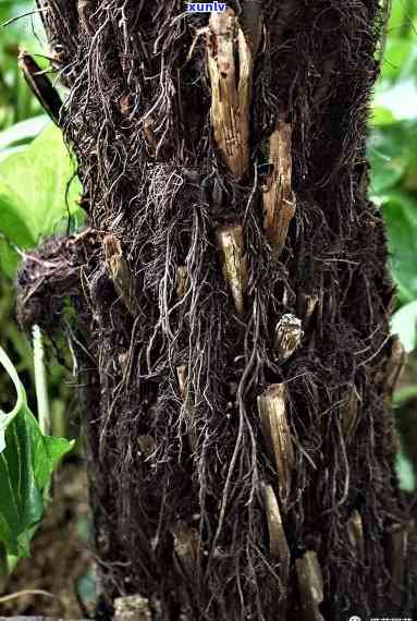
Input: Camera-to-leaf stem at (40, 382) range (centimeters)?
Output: 67.7 cm
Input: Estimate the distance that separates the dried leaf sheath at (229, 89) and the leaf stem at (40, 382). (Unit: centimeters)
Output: 24.3 cm
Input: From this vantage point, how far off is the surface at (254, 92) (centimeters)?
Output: 51.9 cm
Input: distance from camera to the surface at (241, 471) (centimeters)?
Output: 56.5 cm
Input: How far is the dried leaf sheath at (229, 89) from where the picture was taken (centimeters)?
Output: 51.0 cm
